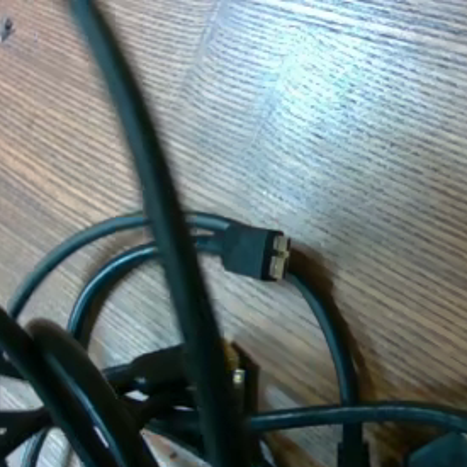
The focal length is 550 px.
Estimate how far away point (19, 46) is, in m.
0.239
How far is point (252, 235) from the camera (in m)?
0.160
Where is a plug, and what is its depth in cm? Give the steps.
Pixel: (255, 247)
Opposite edges: (250, 276), (258, 227)
Size in the image = √((258 − 250)² + (276 − 227)²) = 50 px
True size ≈ 1.4 cm
Distance = focal length × true size ÷ size in the image = 550 × 1.4 ÷ 50 = 15.4 cm
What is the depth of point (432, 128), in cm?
15.1
